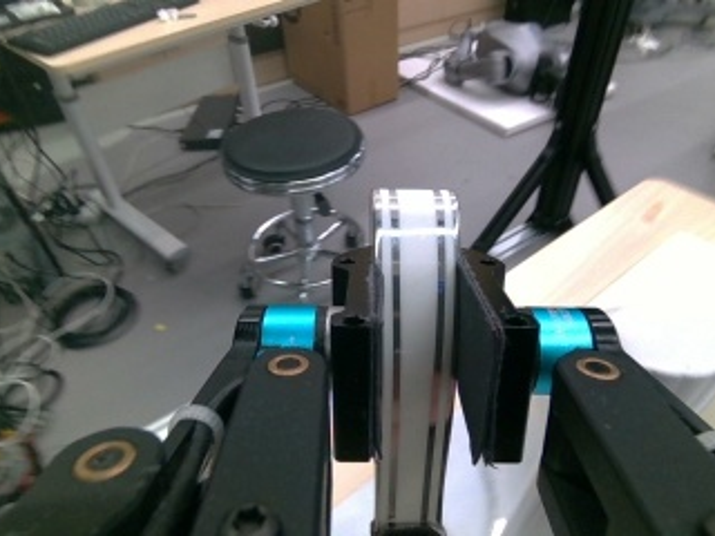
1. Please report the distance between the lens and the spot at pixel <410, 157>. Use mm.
1895 mm
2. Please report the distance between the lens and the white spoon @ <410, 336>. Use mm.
86 mm
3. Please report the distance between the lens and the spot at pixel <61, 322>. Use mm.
1281 mm
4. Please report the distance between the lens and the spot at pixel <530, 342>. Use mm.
73 mm
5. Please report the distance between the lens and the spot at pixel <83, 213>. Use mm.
1615 mm
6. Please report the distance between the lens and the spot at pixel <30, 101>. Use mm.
2024 mm
